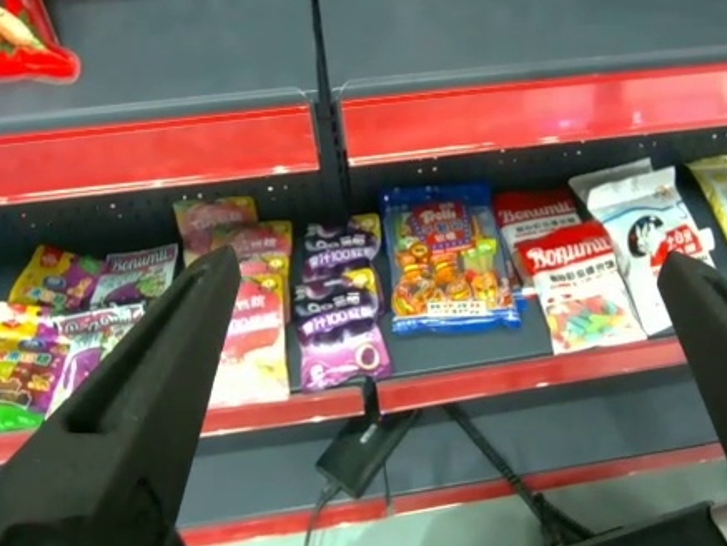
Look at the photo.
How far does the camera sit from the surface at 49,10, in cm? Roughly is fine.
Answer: In this image, the depth of the surface at 49,10 is roughly 42 cm.
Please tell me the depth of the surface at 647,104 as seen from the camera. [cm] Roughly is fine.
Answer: Seen from the camera, the surface at 647,104 lies at a depth of 34 cm.
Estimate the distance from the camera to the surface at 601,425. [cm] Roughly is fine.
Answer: As far as I can tell, the surface at 601,425 is 97 cm from the camera.
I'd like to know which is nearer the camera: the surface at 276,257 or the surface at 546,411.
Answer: Looking at the surface at 276,257 and the surface at 546,411, what sits nearer the lens is the surface at 276,257.
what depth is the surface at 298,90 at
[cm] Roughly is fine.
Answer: The range from the camera to the surface at 298,90 is 33 cm.
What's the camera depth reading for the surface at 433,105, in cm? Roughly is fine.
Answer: The camera sees the surface at 433,105 at a depth of 33 cm.
